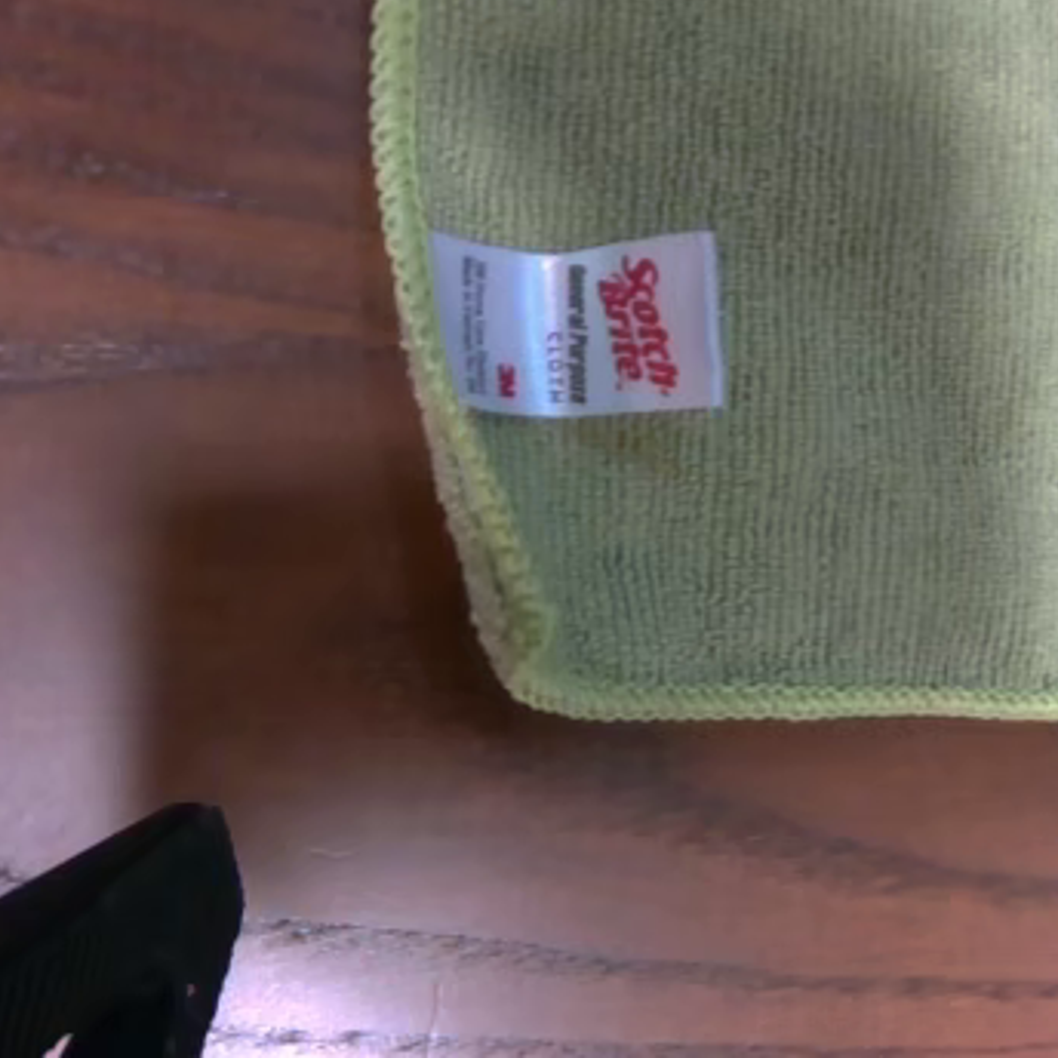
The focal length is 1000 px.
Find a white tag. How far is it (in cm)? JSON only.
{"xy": [576, 330], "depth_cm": 12.7}
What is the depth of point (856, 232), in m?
0.137
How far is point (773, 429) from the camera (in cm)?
13.4
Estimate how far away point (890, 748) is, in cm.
14.3
